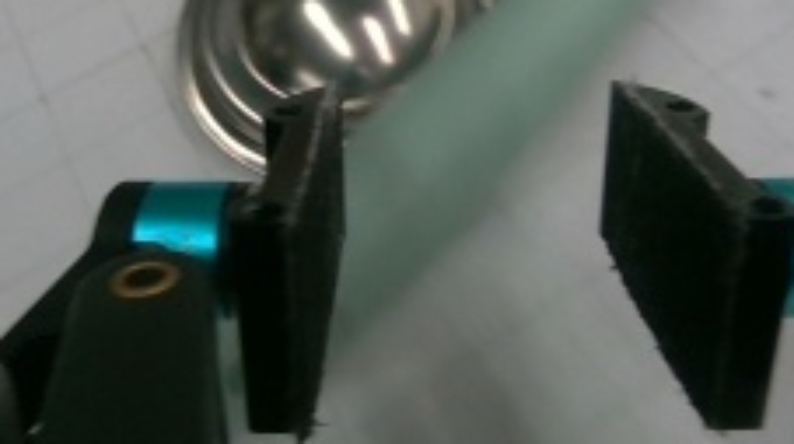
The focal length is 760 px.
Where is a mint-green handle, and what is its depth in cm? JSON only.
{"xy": [438, 145], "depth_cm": 13.1}
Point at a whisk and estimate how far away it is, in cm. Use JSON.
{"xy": [526, 43], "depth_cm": 13.9}
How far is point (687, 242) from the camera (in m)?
0.078
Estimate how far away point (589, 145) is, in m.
0.146
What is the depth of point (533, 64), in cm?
13.8
